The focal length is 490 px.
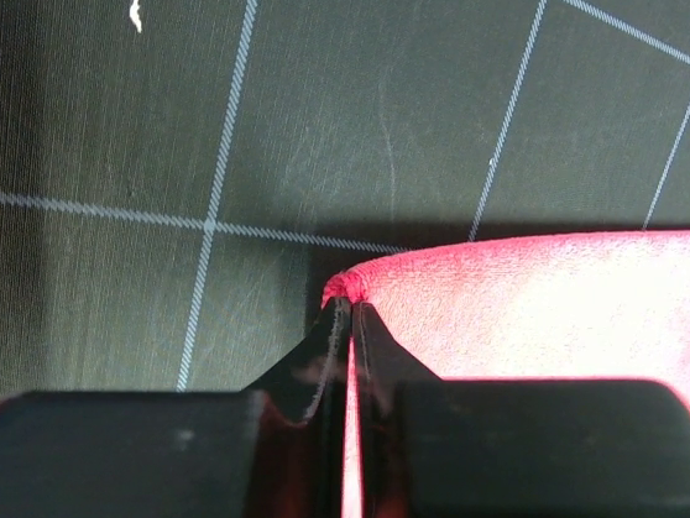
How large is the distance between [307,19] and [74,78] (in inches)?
2.72

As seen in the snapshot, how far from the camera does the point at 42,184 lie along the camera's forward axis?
13.8 cm

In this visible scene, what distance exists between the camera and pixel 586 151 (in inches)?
8.20

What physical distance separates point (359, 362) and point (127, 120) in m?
0.10

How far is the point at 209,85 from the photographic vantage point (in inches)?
5.73

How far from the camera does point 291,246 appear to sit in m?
0.17

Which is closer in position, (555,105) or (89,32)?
(89,32)

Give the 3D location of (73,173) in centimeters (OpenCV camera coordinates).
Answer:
(-7.8, -2.5, 14.0)

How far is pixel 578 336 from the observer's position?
0.763 feet

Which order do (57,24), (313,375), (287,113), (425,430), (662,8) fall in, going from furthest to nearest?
(662,8) → (287,113) → (57,24) → (313,375) → (425,430)

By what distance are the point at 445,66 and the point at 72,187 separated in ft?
0.42

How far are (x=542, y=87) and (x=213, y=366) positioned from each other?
166 mm

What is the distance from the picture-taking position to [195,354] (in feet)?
0.56

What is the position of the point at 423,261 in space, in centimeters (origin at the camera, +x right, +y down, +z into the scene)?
(3.0, 0.1, 18.3)

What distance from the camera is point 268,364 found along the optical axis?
0.603ft

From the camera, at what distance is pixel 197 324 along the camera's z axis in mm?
169

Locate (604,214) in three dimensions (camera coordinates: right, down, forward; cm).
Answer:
(12.3, -2.1, 22.5)

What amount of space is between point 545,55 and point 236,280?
0.15 meters

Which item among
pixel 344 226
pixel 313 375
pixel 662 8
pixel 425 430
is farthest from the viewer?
pixel 662 8

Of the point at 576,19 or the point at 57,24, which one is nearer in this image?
the point at 57,24

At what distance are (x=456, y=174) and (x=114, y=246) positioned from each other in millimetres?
124

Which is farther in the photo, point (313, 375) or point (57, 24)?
point (57, 24)

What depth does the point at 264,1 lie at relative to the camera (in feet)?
0.47
